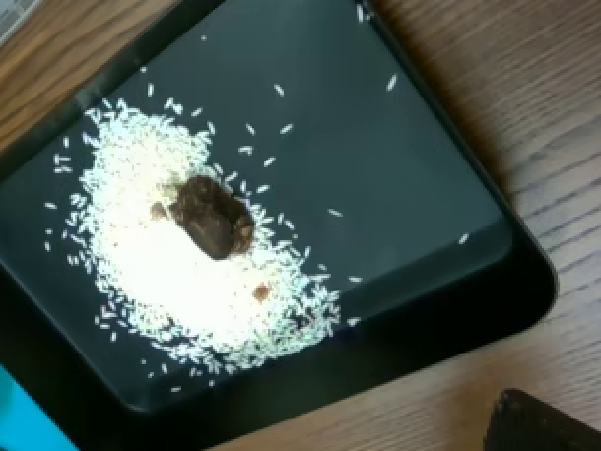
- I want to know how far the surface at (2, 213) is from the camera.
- ~13.3 inches
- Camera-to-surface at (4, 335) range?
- ~13.6 inches
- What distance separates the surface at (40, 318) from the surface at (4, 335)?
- ~1.0 inches
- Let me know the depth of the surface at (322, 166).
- ~11.8 inches
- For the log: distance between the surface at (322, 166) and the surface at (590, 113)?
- ~4.2 inches
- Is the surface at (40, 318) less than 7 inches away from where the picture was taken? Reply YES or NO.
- NO
